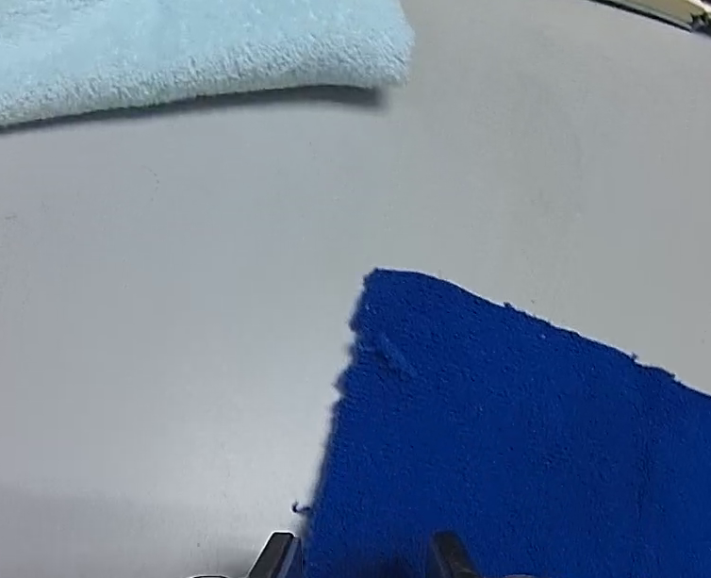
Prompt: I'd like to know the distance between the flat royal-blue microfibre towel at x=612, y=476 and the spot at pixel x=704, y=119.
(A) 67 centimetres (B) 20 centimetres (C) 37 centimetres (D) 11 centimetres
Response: B

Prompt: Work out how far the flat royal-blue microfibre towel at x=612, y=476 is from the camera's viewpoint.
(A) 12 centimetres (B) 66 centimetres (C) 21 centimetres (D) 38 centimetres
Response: C

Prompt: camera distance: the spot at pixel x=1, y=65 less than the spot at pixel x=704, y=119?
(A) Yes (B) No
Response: A

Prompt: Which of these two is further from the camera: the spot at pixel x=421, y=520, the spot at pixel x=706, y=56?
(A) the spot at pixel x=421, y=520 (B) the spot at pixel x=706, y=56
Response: B

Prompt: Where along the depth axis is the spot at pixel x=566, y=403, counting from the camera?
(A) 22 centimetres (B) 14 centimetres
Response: A

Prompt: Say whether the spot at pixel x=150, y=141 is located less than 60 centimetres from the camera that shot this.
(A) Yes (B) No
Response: A

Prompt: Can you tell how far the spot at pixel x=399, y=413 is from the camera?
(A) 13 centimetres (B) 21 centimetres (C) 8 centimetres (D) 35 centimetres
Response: B

